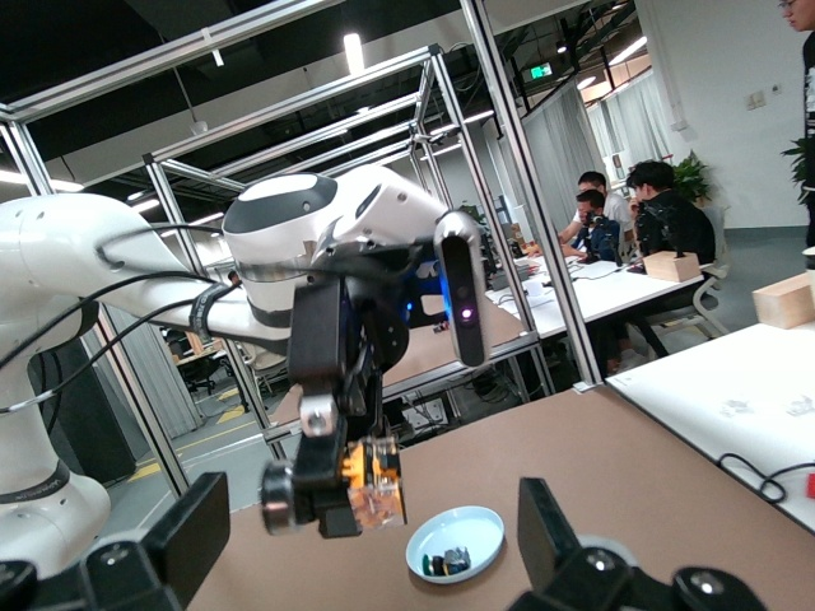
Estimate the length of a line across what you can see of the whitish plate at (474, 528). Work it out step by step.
Physical size ≈ 18.2 cm
Edges: (414, 572), (498, 516)
Size in pixels = √((498 − 414)² + (572 − 516)²) = 101 px
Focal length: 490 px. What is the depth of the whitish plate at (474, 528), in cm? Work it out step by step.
Distance from the camera = focal length × physical size / size in pixels = 490 × 18.2 / 101 = 88.3 cm
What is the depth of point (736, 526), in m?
0.721
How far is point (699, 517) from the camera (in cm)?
76.1
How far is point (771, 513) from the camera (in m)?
0.722
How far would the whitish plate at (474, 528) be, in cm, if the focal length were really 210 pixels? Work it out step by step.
Distance from the camera = focal length × physical size / size in pixels = 210 × 18.2 / 101 = 37.8 cm
